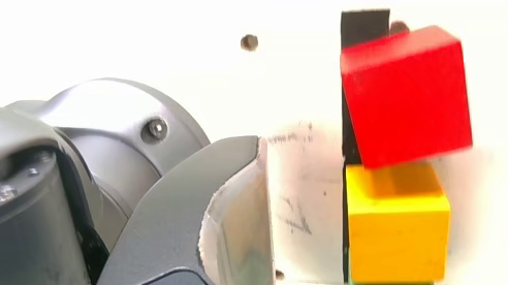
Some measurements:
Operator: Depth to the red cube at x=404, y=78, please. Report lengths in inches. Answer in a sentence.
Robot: In camera coordinates, the red cube at x=404, y=78 has a depth of 5.5 in.
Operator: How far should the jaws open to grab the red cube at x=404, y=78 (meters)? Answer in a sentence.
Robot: The physical width of the red cube at x=404, y=78 comes out to 0.040 m.
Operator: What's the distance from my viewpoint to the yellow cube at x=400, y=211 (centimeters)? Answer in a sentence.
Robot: Seen from the camera, the yellow cube at x=400, y=211 lies at a depth of 16.4 cm.
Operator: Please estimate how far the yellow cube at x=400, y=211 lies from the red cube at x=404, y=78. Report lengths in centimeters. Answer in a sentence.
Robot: Measured point to point, the yellow cube at x=400, y=211 and the red cube at x=404, y=78 are 5.5 cm apart.
